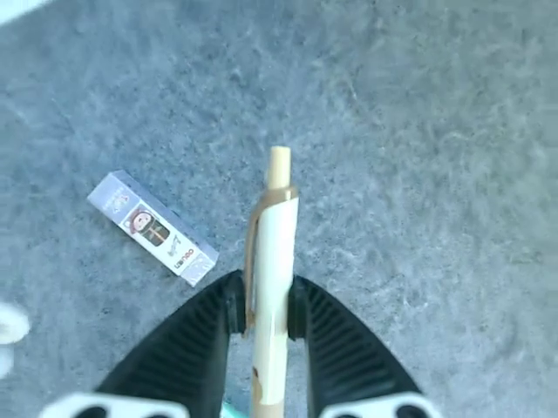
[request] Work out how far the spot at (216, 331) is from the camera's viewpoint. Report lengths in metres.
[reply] Approximately 0.099m.
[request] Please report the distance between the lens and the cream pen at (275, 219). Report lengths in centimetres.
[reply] The camera is 11.0cm from the cream pen at (275, 219).
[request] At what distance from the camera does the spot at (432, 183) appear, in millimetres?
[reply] Around 197mm.
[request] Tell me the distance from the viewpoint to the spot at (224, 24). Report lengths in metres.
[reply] About 0.179m from the camera.
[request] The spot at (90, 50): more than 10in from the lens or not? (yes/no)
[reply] No.
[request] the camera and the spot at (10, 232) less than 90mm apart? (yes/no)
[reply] No.
